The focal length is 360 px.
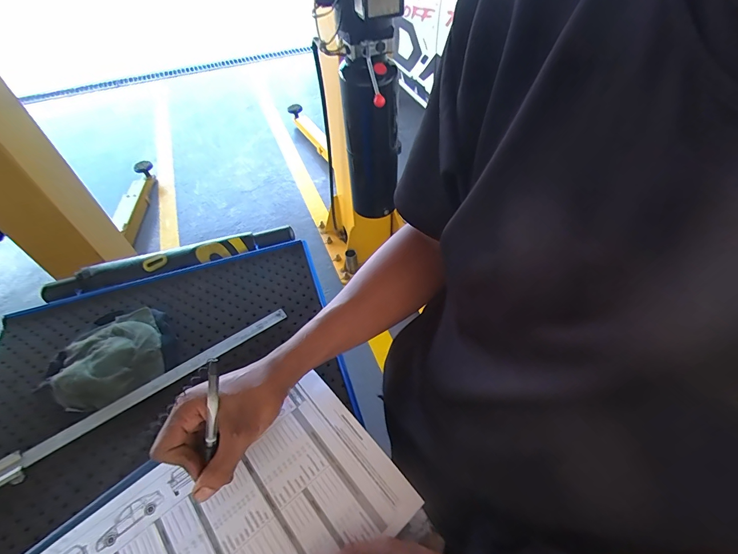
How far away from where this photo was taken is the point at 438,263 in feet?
1.361

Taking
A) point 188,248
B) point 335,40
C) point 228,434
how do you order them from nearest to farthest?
1. point 228,434
2. point 188,248
3. point 335,40

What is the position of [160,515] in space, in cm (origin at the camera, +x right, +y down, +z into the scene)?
(-20.5, 23.5, 35.0)

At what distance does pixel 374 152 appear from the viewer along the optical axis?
3.776ft

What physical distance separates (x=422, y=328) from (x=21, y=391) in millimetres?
528

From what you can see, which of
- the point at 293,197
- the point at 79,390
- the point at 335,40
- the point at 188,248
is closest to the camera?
the point at 79,390

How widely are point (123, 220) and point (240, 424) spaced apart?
7.975 ft

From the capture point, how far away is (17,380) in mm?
477

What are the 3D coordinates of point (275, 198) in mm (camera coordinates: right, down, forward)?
(-590, -493, 2236)

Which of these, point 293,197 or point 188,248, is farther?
point 293,197

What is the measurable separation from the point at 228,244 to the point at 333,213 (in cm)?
121.1

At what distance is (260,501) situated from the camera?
35.6 centimetres

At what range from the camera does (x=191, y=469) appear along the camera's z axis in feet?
1.061

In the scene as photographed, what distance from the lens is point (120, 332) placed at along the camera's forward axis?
19.73 inches

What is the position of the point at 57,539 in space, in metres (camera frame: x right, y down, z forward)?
(-0.297, 0.249, 0.338)

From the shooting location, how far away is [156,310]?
1.737ft

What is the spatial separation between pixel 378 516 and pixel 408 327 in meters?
0.206

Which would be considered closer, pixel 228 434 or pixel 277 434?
pixel 228 434

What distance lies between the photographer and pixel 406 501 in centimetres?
35.4

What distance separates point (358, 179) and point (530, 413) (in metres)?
1.025

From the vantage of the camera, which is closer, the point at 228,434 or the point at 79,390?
the point at 228,434

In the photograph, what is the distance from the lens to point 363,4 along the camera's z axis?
823 mm

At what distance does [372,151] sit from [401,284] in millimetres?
842
